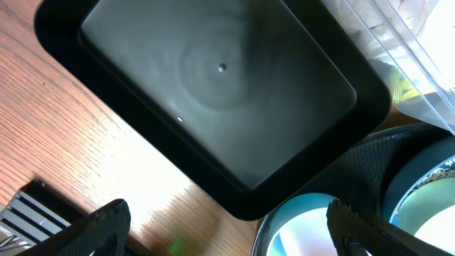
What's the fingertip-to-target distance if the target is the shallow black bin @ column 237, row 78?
16.4 centimetres

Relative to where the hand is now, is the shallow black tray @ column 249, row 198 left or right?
Right

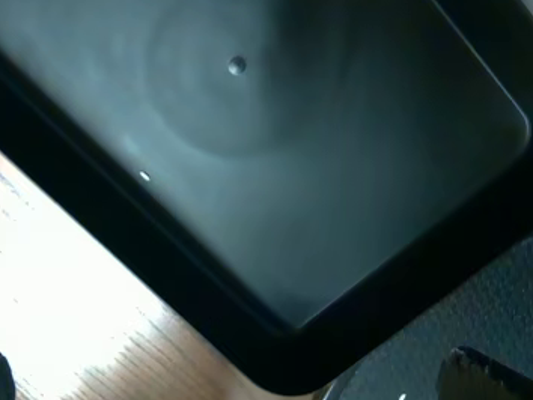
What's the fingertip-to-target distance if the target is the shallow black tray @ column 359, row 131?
16.8 centimetres

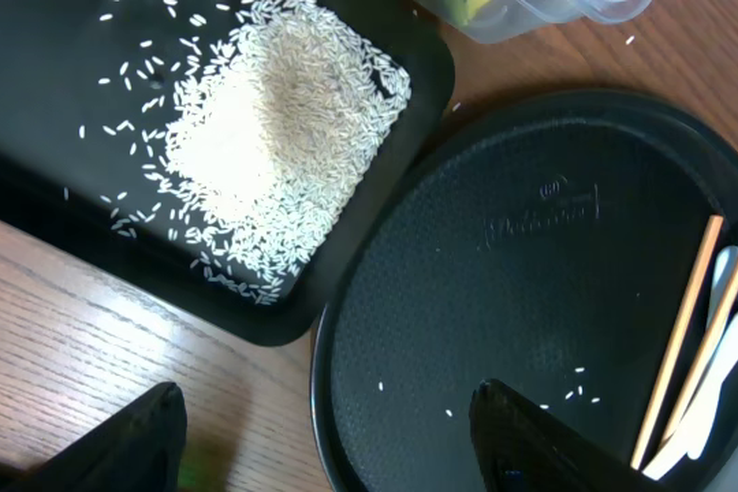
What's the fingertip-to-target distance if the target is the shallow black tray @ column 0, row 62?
24.6 centimetres

